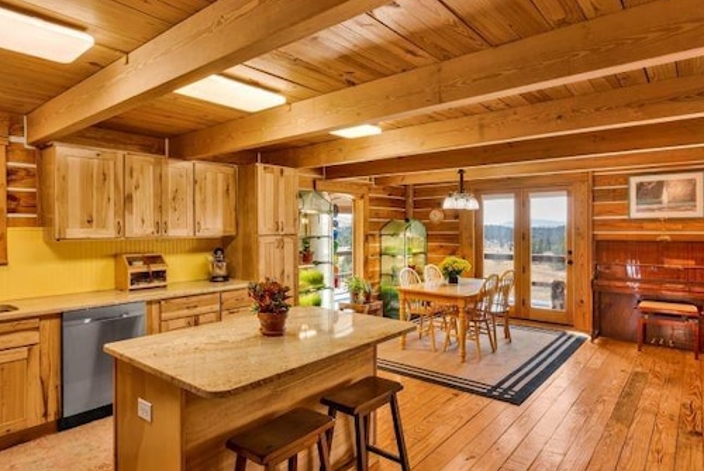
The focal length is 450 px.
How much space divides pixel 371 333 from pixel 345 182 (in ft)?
14.4

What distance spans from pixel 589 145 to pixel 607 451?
260cm

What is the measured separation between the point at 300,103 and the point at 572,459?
3.00 meters

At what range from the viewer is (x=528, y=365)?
487 cm

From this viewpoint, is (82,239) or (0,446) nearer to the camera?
(0,446)

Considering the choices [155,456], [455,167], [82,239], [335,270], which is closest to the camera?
[155,456]

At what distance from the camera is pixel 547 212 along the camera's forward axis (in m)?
6.77

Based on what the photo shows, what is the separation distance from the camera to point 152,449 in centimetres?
198

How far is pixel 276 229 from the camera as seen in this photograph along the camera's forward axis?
487 centimetres

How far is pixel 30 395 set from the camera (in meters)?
3.02

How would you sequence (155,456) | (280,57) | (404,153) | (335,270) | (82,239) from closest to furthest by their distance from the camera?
(155,456) → (280,57) → (82,239) → (404,153) → (335,270)

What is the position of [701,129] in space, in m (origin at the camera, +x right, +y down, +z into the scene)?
(2.82, -0.86, 3.77)

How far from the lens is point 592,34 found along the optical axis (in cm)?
205

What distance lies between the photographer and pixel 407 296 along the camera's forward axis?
216 inches

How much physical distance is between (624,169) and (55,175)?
6480 millimetres

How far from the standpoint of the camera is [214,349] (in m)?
2.21

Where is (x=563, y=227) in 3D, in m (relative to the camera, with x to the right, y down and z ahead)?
(3.04, -0.12, 6.64)

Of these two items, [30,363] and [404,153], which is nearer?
[30,363]

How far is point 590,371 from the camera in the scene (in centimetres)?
475

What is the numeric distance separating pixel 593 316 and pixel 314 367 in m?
5.17

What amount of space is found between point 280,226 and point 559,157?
9.58 ft

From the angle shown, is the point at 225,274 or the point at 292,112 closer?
the point at 292,112

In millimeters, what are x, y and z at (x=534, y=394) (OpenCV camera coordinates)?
(1613, 1408, 4111)
